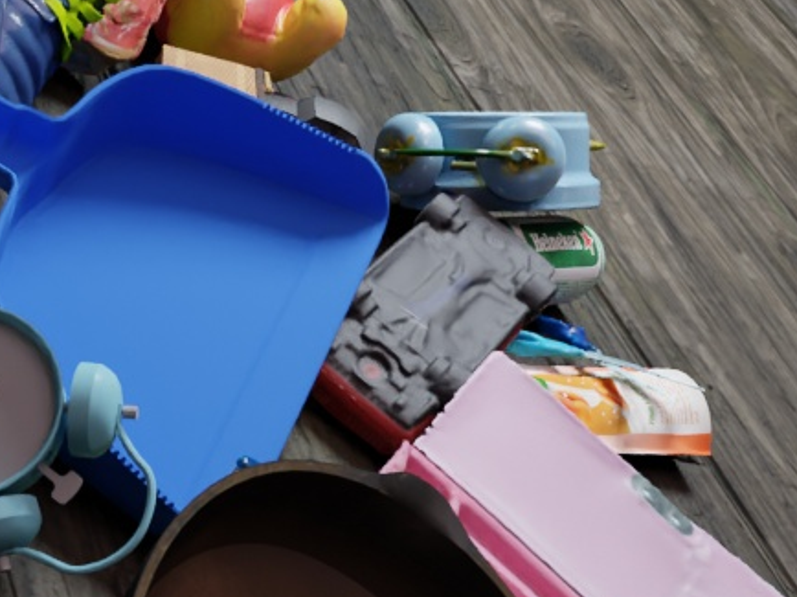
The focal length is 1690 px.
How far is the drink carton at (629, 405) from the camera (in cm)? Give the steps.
Edge pixels: (523, 367), (711, 454)
Real size across the view ≈ 11.3 cm
Size in pixels = √((711 - 523)² + (454 - 367)²) = 207 px
Depth = focal length × real size / size in pixels = 1690 × 11.3 / 207 = 92.3 cm
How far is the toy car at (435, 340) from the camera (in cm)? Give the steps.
Edge pixels: (329, 413), (514, 228)
Real size across the view ≈ 13.4 cm
Size in pixels = √((514 - 329)² + (413 - 228)²) = 262 px
Depth = focal length × real size / size in pixels = 1690 × 13.4 / 262 = 86.4 cm
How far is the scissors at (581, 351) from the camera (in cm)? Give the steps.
Edge pixels: (507, 351), (694, 380)
Real size across the view ≈ 10.6 cm
Size in pixels = √((694 - 507)² + (380 - 351)²) = 189 px
Depth = focal length × real size / size in pixels = 1690 × 10.6 / 189 = 94.8 cm
